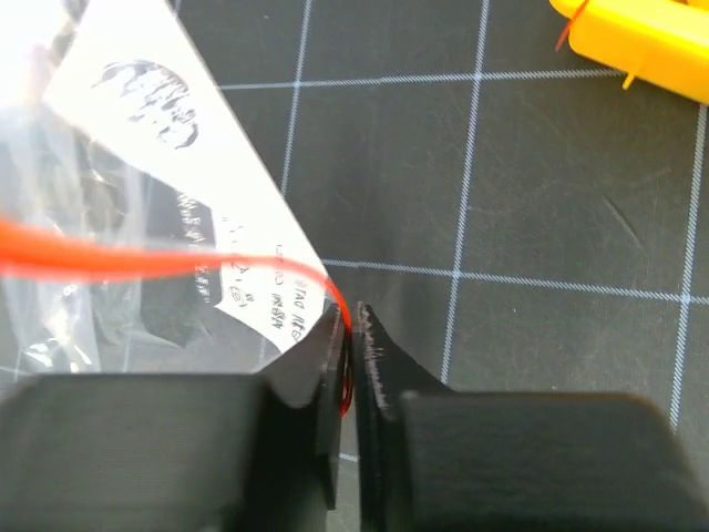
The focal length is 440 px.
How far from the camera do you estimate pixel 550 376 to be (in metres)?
0.211

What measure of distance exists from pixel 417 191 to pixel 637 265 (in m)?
0.113

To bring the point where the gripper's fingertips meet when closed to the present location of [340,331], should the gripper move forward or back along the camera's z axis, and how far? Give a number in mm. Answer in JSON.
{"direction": "back", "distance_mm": 36}

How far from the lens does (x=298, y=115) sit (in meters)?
0.266

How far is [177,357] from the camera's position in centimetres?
28.2

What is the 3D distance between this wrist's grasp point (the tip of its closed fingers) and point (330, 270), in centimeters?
10.4

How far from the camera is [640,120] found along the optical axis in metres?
0.207

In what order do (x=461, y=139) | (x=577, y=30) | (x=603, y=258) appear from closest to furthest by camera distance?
(x=577, y=30)
(x=603, y=258)
(x=461, y=139)

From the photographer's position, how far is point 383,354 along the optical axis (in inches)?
3.85

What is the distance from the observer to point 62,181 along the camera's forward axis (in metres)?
0.325

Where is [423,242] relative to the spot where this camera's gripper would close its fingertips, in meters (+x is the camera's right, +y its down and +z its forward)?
(0.039, -0.031, 0.087)

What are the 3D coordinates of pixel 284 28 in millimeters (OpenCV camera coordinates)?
(-46, -151, 275)

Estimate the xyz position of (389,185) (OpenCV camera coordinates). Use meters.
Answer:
(0.019, -0.045, 0.245)

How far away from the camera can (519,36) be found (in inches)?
8.97

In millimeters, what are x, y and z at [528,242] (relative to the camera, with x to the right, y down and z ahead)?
(87, -12, 219)

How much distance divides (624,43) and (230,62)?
22.6cm

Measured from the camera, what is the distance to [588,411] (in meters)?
0.033

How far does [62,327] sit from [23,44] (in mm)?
215

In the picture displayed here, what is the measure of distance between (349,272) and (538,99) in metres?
0.135

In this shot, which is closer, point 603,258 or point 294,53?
point 603,258

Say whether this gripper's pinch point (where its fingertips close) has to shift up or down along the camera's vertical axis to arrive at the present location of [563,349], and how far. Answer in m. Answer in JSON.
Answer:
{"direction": "down", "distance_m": 0.023}

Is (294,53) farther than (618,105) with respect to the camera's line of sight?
Yes

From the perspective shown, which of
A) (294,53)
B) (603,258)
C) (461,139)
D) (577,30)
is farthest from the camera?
(294,53)

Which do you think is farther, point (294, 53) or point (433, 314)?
point (294, 53)

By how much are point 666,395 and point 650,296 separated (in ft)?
0.148

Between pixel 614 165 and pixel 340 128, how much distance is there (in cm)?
14.7

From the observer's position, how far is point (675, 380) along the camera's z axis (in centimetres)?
19.5
